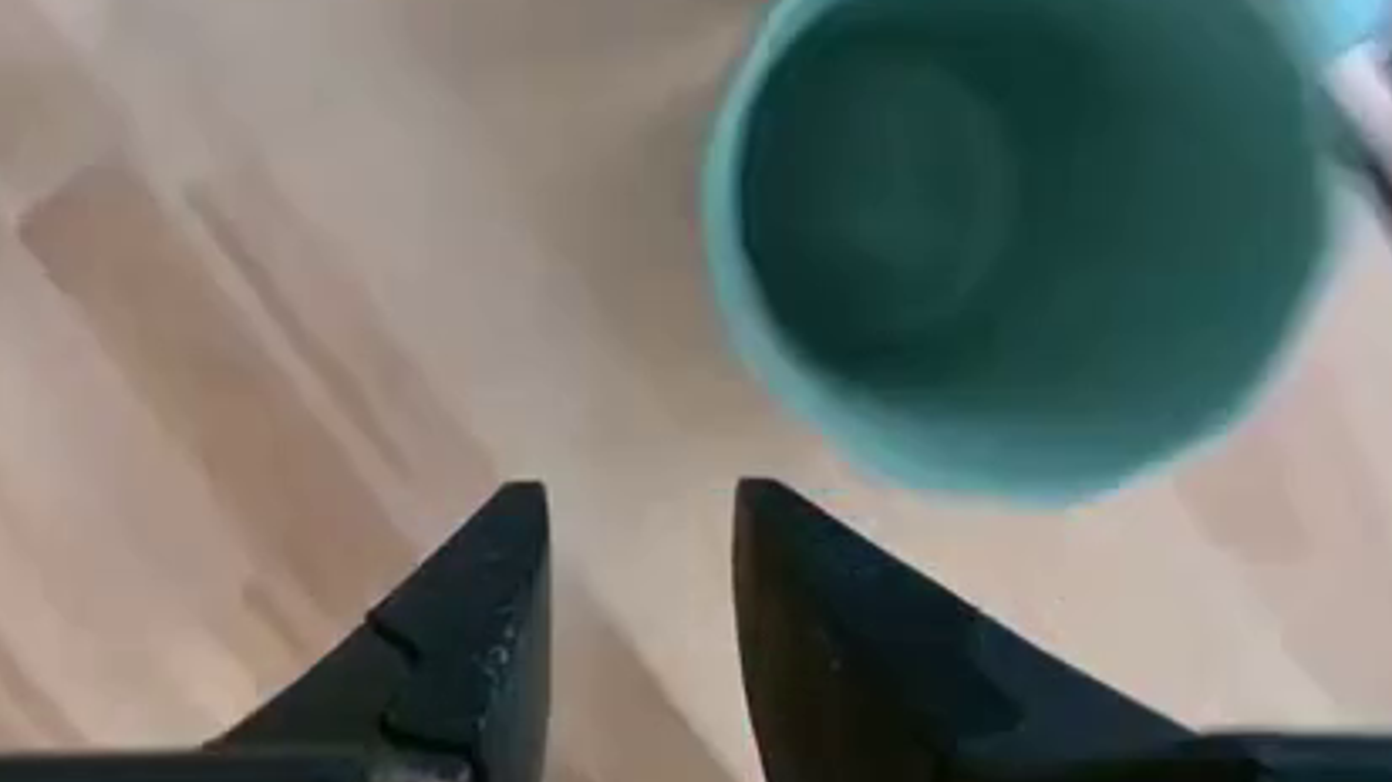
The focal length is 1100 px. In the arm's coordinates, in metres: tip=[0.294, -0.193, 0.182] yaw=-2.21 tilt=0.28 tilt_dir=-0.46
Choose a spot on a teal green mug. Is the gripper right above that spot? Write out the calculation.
Teal green mug: pixel (1033, 136)
Going straight down, the gripper lands at: (624, 373)
Gap right in the image ≈ 0.083 m
Gap up in the image ≈ 0.052 m
Image right, in the arm's axes = (cos(yaw), sin(yaw)) = (cos(-2.21), sin(-2.21)) = (-0.597, -0.803)
Image up, in the arm's axes = (-sin(yaw), cos(yaw)) = (0.803, -0.597)
Move = gap right * image right + gap up * image up = 0.083 * (-0.597, -0.803) + 0.052 * (0.803, -0.597) = (-0.008, -0.098) m
New position = tip + move = (0.294, -0.193) + (-0.008, -0.098) = (0.286, -0.291) m
Distance to move = sqrt((-0.008)^2 + (-0.098)^2) = 0.098 m
Lined up (within 0.02 m)? 0.098 >= 0.02, so no
